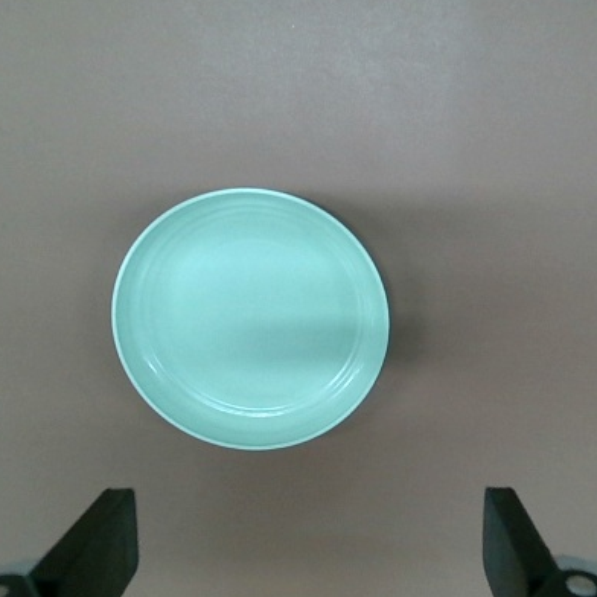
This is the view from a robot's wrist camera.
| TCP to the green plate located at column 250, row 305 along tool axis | 27.9 cm. |
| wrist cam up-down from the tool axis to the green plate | Up 1.7 cm. |
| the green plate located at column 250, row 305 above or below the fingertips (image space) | Above. |
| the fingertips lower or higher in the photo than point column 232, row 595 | Higher. |
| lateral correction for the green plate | Left. |
